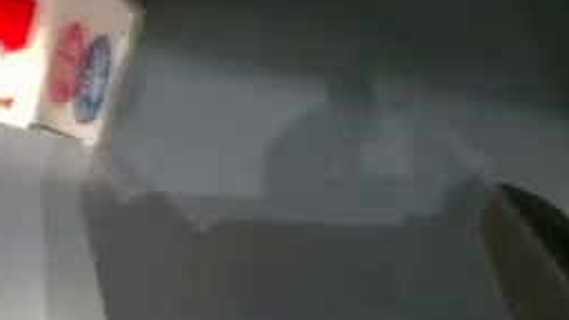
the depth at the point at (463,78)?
Looking through the camera, the point at (463,78) is about 0.190 m away.
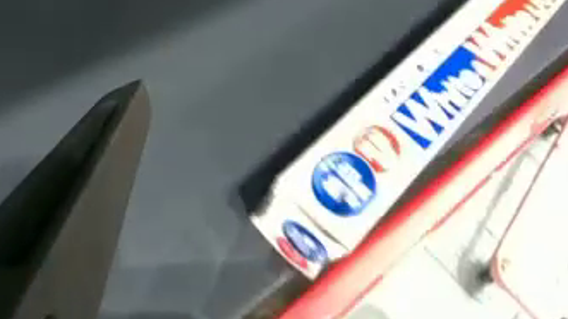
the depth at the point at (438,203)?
Looking through the camera, the point at (438,203) is about 0.290 m away.
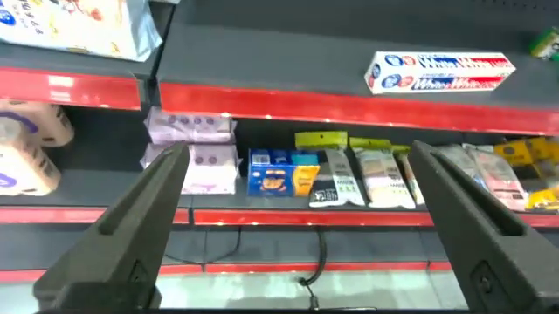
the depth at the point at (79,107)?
Looking through the camera, the point at (79,107) is about 0.793 m away.
